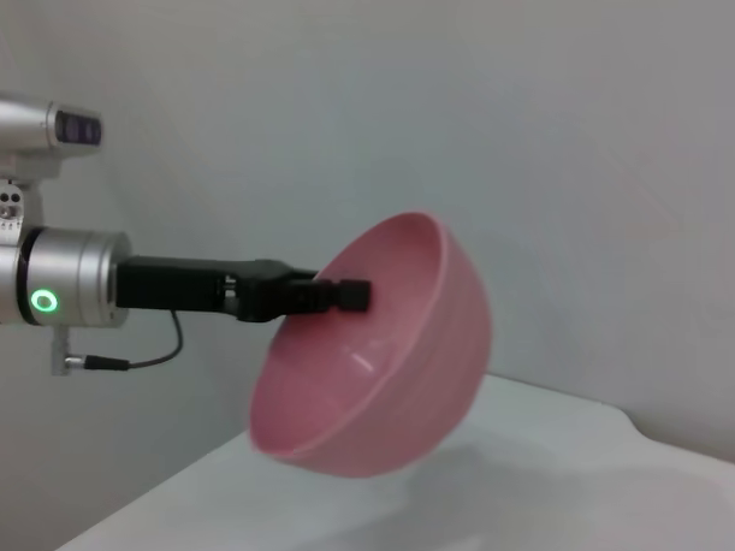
(1) I'd like the distance from the camera to point (639, 211). I need it in centimetres.
Solution: 47.1
(2) depth from camera for point (169, 23)
I need it in centimetres.
Solution: 88.9
(3) what depth is point (360, 113) at
I need it in centimetres.
Solution: 66.4
(4) Is point (724, 193) more than 68 centimeters from where the picture was taken? Answer yes or no.
Solution: No.
(5) State how much farther from the camera point (214, 52) is than point (476, 230). I need it in centimetres.
Solution: 22.0
